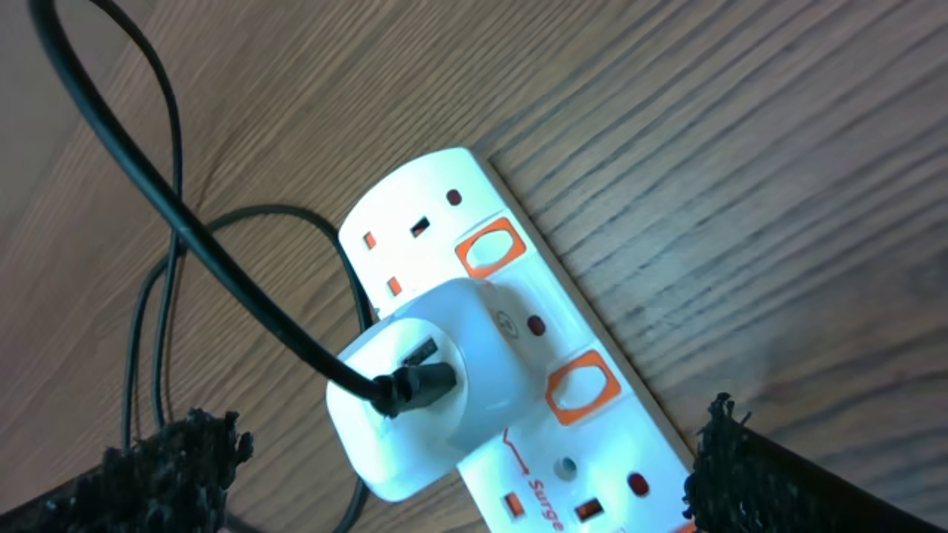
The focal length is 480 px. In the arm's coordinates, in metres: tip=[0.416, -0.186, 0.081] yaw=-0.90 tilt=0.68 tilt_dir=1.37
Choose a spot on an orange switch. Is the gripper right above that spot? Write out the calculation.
Orange switch: at (581, 388)
Spot straight below the gripper: (541, 400)
Offset right in the image ≈ 0.006 m
Offset up in the image ≈ 0.001 m
Image right, in the arm's axes = (cos(yaw), sin(yaw)) = (cos(-0.90), sin(-0.90)) = (0.622, -0.783)
Image up, in the arm's axes = (-sin(yaw), cos(yaw)) = (0.783, 0.622)
Move = offset right × image right + offset up × image up = 0.006 × (0.622, -0.783) + 0.001 × (0.783, 0.622) = (0.005, -0.004) m
New position = tip + move = (0.416, -0.186) + (0.005, -0.004) = (0.421, -0.190) m
Distance to move = √(0.005² + (-0.004)²) = 0.006 m
Lined up (within 0.02 m)? 0.006 < 0.02, so yes
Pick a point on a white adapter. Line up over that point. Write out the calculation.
White adapter: at (496, 378)
Spot straight below the gripper: (541, 400)
Offset right in the image ≈ -0.009 m
Offset up in the image ≈ 0.007 m
Image right, in the arm's axes = (cos(yaw), sin(yaw)) = (cos(-0.90), sin(-0.90)) = (0.622, -0.783)
Image up, in the arm's axes = (-sin(yaw), cos(yaw)) = (0.783, 0.622)
Move = offset right × image right + offset up × image up = -0.009 × (0.622, -0.783) + 0.007 × (0.783, 0.622) = (0.000, 0.011) m
New position = tip + move = (0.416, -0.186) + (0.000, 0.011) = (0.416, -0.175) m
Distance to move = √(0.000² + 0.011²) = 0.011 m
Lined up already (within 0.02 m)? 0.011 < 0.02, so yes
